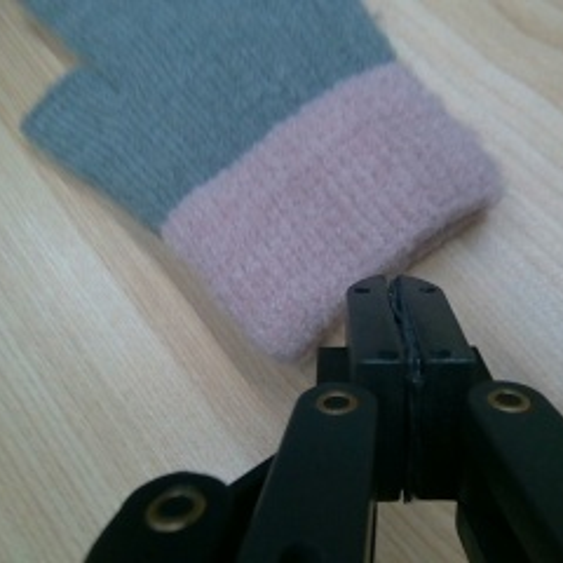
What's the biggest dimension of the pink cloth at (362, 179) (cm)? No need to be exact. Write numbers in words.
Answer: eight centimetres
